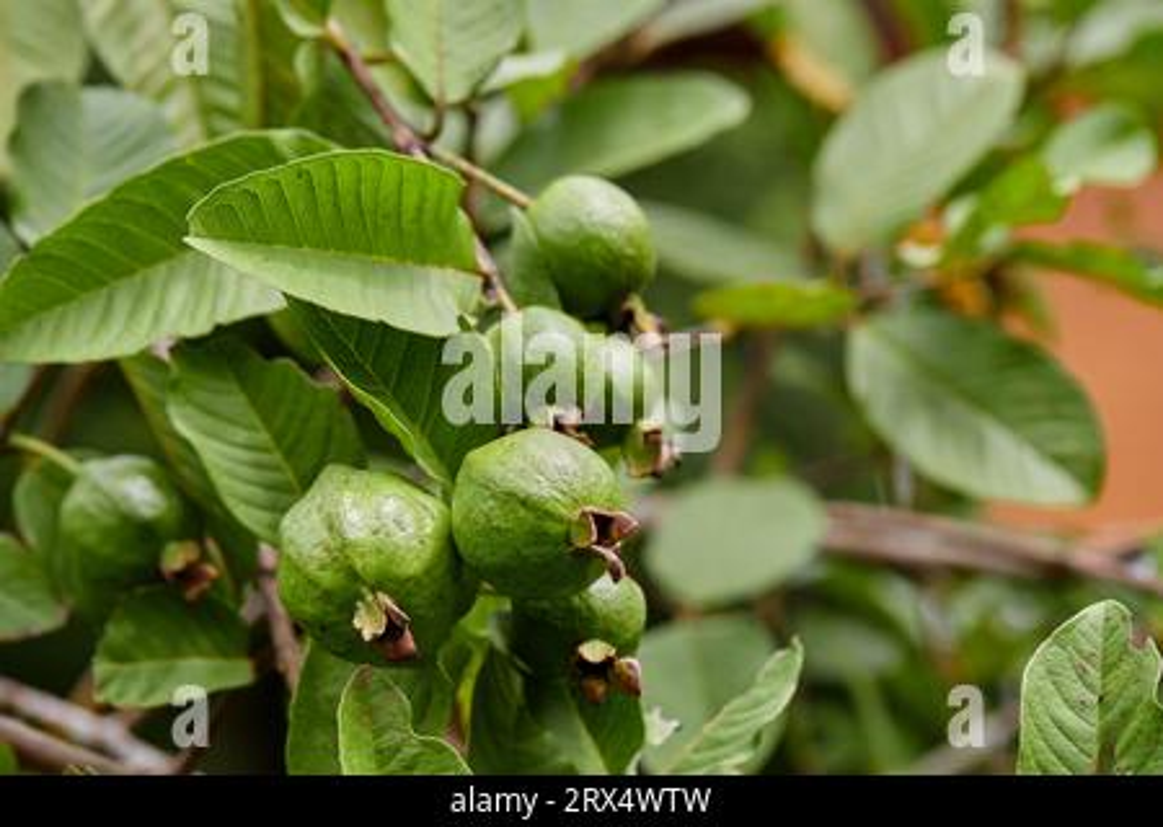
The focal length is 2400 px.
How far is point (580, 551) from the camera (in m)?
0.609
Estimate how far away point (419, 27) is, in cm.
74.7
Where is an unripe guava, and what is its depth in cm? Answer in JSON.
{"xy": [538, 515], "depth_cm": 59.9}
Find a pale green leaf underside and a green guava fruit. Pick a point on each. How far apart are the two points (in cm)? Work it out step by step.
Pale green leaf underside: at (350, 236), depth ≈ 64.5 cm
Green guava fruit: at (370, 567), depth ≈ 60.1 cm
Gap in the image plane ≈ 8.7 cm
Depth gap = 64.5 - 60.1 = 4.4 cm
Distance = √(gap in the image plane² + depth gap²) = √(8.7² + 4.4²) = 9.7 cm
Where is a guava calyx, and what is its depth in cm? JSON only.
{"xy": [603, 536], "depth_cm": 61.0}
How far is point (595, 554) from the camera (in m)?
0.609
